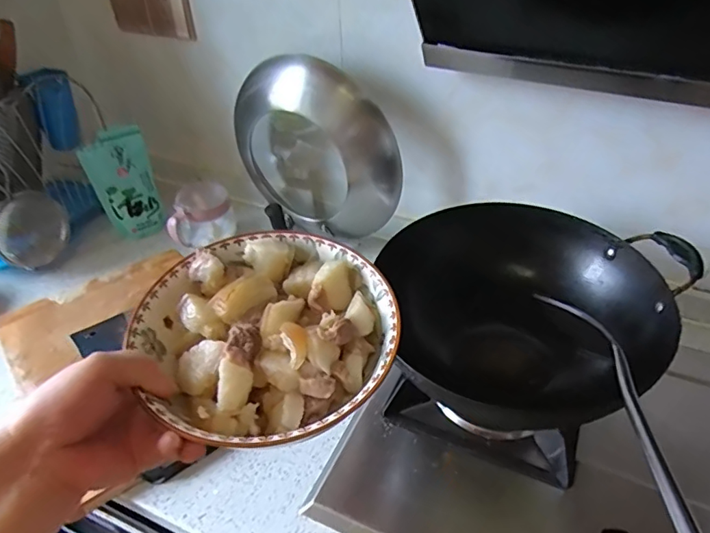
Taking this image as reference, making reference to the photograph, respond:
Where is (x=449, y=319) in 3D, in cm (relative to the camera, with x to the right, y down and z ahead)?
(12.5, 7.0, 66.5)

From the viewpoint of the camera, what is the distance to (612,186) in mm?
700

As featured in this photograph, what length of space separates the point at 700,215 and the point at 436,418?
45.9 centimetres

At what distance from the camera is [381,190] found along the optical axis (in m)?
0.822

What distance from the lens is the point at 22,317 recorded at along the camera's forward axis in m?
0.796

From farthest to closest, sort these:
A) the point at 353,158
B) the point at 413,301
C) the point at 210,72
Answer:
the point at 210,72 > the point at 353,158 > the point at 413,301

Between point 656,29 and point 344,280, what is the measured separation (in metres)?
0.805

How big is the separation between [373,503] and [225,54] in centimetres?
80.9

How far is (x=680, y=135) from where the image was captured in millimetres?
618

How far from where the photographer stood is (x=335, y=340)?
0.343m

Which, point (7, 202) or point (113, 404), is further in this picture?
point (7, 202)

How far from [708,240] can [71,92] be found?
1061 millimetres

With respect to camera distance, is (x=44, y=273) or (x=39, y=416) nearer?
(x=39, y=416)

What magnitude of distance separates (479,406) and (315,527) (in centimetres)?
22.0

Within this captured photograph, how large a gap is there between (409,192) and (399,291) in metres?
0.306

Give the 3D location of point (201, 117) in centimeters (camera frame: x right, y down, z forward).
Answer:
(-30.2, -29.5, 103.5)

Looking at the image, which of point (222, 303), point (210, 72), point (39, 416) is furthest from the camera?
point (210, 72)

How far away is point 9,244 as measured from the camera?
0.869 meters

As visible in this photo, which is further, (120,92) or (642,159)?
(120,92)

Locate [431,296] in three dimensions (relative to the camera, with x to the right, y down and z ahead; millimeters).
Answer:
(100, 39, 656)

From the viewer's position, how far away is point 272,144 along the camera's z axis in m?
0.976

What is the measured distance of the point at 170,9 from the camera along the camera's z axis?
0.887m

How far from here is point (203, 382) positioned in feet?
1.129
